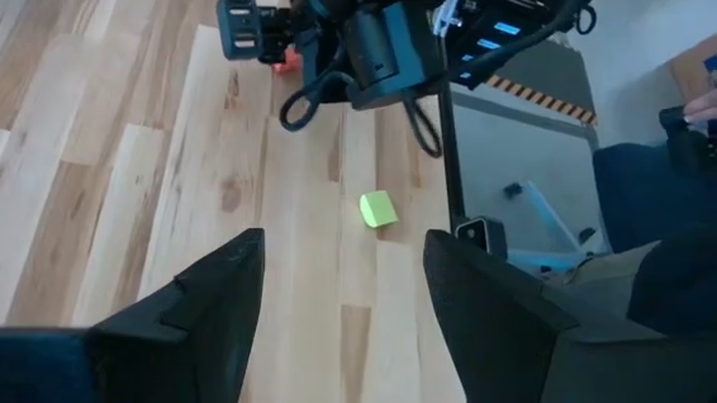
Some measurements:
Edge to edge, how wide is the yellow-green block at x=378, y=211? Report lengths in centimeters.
I'd estimate 3.2 cm.

